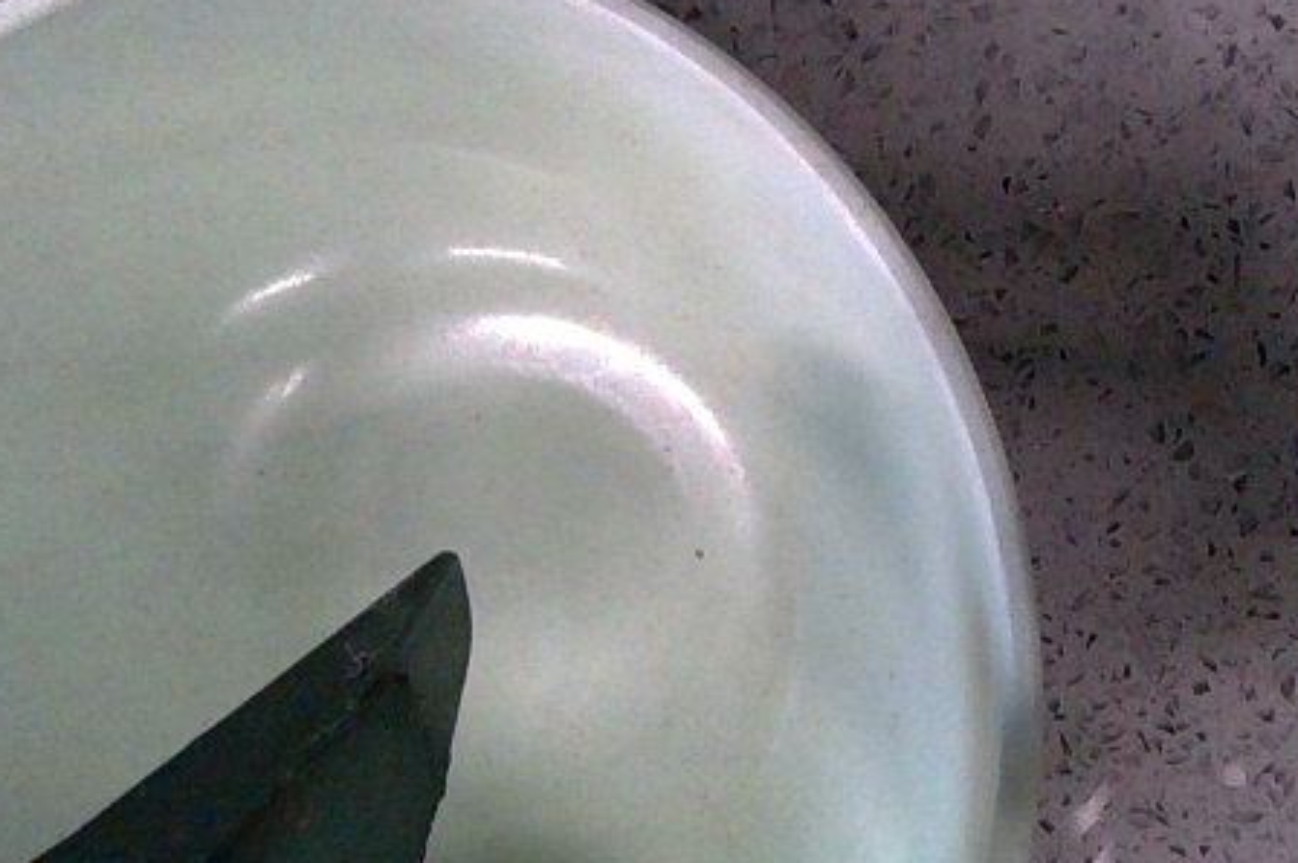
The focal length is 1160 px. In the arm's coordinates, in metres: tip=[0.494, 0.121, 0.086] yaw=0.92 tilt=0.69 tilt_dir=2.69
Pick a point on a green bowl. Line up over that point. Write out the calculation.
Green bowl: at (334, 253)
Where the gripper would land: (911, 585)
Gap right in the image ≈ -0.073 m
Gap up in the image ≈ 0.036 m
Image right, in the arm's axes = (cos(yaw), sin(yaw)) = (cos(0.92), sin(0.92)) = (0.606, 0.796)
Image up, in the arm's axes = (-sin(yaw), cos(yaw)) = (-0.796, 0.606)
Move = gap right * image right + gap up * image up = -0.073 * (0.606, 0.796) + 0.036 * (-0.796, 0.606) = (-0.073, -0.036) m
Target = tip + move = (0.494, 0.121) + (-0.073, -0.036) = (0.421, 0.085) m
Distance to move = sqrt((-0.073)^2 + (-0.036)^2) = 0.081 m
Already lined up (within 0.02 m)? 0.081 >= 0.02, so no
